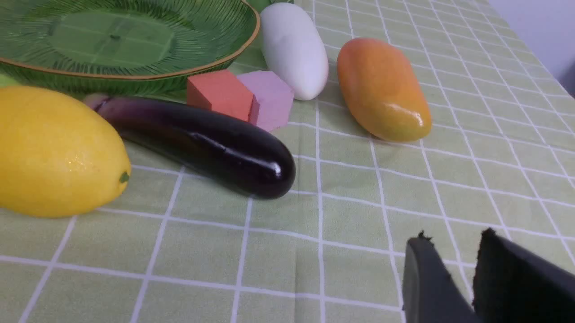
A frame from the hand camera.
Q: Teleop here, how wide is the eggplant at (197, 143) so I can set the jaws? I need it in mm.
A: 38 mm.
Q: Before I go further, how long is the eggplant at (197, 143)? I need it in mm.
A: 129 mm.
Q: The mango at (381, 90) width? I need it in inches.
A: 2.5 in.
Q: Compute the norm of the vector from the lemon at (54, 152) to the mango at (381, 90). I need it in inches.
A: 9.0 in.
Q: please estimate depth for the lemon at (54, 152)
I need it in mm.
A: 190 mm.
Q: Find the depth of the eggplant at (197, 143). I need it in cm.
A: 25.3 cm.
